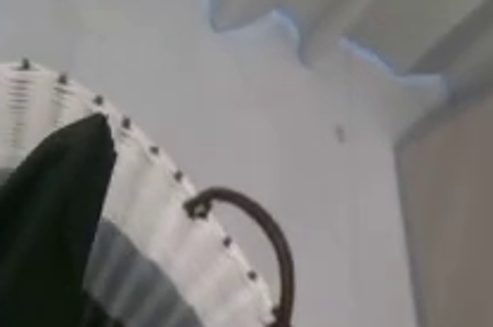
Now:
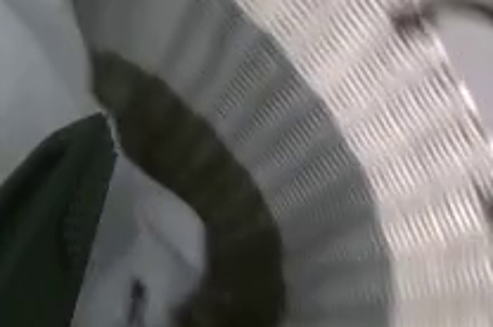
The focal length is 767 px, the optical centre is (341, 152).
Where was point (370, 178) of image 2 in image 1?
[201, 318]
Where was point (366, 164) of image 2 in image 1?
[196, 308]
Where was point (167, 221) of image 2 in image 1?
out of view
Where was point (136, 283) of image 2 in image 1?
out of view
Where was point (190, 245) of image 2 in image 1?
out of view
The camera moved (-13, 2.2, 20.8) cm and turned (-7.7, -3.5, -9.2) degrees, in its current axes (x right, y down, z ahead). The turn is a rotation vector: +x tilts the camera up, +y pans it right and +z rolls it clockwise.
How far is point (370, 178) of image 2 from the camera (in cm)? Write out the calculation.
In image 1: (201, 318)
Lens distortion: small
Without the rotation = (201, 318) rotated by (7.7, 3.5, 9.2) degrees = (235, 192)
Disparity in x = 235 − 370 = -135 px
Pixels from centre = 235 − 341 = -106 px
Depth = (focal length × move right − pixels from centre × move ahead) / disparity = (767 × (-13) − (-106) × 20.8) / (-135) = (-9971 − (-2204.8)) / (-135) = -7766.2 / (-135) = 57.5 cm
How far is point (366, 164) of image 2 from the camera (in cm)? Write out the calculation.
In image 1: (196, 308)
Lens distortion: small
Without the rotation = (196, 308) rotated by (7.7, 3.5, 9.2) degrees = (232, 182)
Disparity in x = 232 − 366 = -134 px
Pixels from centre = 232 − 341 = -109 px
Depth = (focal length × move right − pixels from centre × move ahead) / disparity = (767 × (-13) − (-109) × 20.8) / (-134) = (-9971 − (-2267.2)) / (-134) = -7703.8 / (-134) = 57.5 cm
